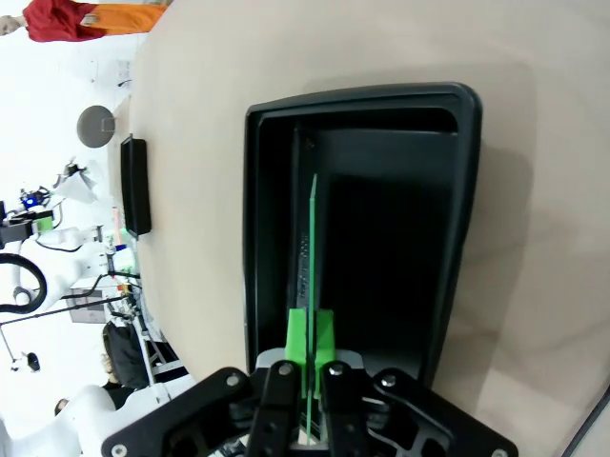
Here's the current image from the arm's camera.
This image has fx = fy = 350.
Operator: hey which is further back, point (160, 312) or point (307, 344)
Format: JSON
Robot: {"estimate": "point (160, 312)"}
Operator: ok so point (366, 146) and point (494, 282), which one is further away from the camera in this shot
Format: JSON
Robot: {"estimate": "point (366, 146)"}
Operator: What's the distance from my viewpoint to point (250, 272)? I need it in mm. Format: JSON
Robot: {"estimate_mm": 210}
